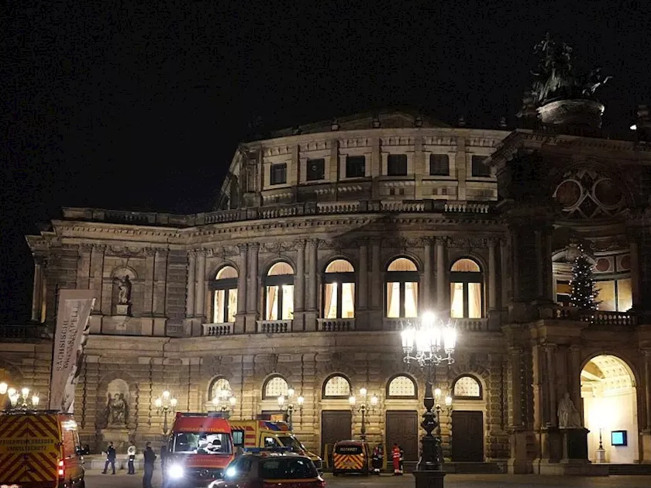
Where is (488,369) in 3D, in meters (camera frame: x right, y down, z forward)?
(9.15, 7.07, 55.35)

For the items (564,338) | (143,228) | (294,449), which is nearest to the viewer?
(294,449)

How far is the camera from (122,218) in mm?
60946

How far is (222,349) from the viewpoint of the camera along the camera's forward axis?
5884 cm

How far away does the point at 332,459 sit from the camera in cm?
5048

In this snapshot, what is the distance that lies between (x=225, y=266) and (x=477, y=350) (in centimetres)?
1613

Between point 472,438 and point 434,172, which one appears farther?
point 434,172

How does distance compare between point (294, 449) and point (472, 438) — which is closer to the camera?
point (294, 449)

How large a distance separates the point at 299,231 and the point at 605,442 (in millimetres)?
21494

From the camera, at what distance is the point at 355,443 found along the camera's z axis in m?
48.1

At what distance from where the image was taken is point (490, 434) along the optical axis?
179ft

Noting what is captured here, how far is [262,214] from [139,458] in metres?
15.6

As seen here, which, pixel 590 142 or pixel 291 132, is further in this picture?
pixel 291 132

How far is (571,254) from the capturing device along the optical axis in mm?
57193

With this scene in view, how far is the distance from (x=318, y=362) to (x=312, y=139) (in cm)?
1644

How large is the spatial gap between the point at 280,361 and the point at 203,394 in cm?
546

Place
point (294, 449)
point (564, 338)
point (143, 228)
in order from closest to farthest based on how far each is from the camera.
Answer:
point (294, 449), point (564, 338), point (143, 228)

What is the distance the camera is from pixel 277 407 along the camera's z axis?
56.9 metres

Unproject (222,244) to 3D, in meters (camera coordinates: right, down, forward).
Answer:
(-6.18, 0.02, 60.46)

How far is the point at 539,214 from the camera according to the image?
53.7 meters

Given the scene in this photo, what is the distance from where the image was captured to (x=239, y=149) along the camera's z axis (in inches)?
2725

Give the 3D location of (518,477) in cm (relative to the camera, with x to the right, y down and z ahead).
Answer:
(902, 1097, 4616)

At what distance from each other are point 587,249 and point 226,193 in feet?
102
